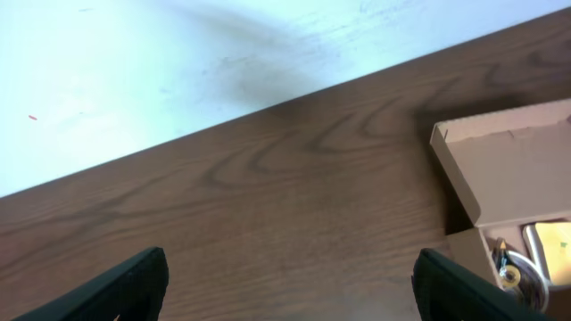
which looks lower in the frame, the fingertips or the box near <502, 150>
In the frame, the fingertips appear lower than the box near <502, 150>.
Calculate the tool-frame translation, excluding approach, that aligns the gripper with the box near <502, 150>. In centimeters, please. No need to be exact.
Move the gripper 30 cm to the right and 9 cm down.
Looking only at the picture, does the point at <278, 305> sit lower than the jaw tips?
Yes.
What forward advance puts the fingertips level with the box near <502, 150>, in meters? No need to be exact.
About 0.29 m along the axis.
